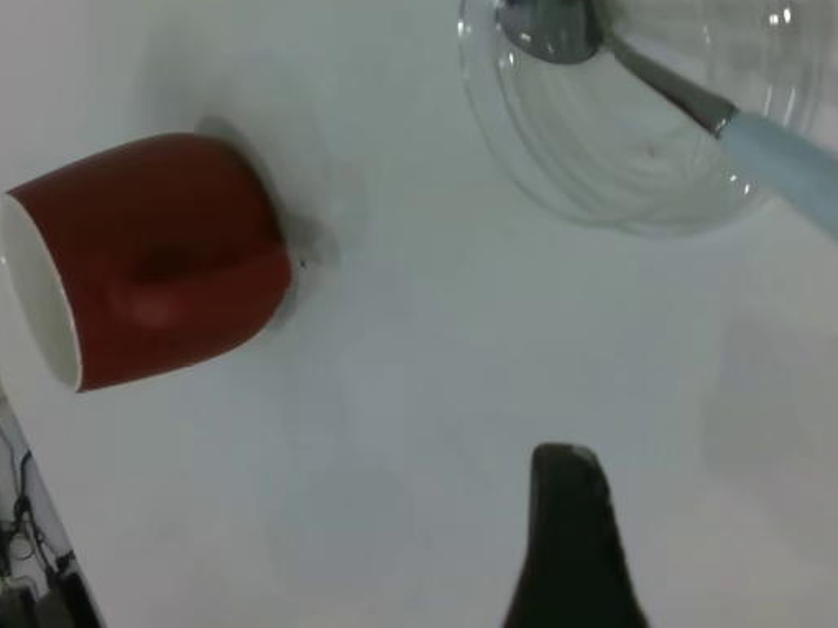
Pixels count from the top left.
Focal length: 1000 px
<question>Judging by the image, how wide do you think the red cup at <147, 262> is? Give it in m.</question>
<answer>0.112m.</answer>
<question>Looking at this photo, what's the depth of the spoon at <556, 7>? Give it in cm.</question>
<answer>23.5cm.</answer>
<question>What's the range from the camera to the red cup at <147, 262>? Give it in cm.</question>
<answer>35.8cm.</answer>
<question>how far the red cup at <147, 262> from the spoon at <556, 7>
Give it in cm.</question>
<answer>18.7cm.</answer>
